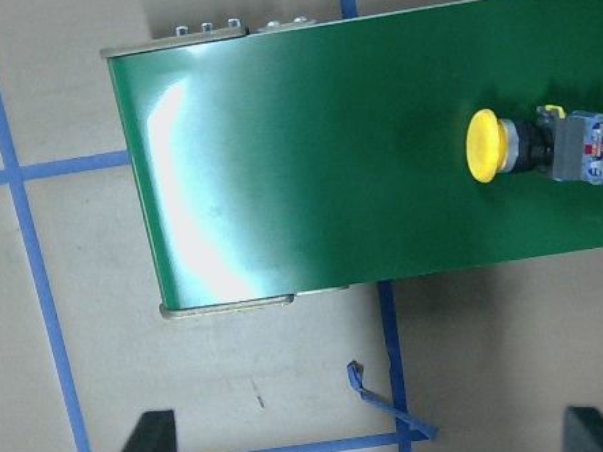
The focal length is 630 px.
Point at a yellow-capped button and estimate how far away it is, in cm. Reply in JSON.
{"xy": [487, 138], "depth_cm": 32.4}
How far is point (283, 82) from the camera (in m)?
0.342
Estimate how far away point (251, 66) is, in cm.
34.0
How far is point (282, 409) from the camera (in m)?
0.468
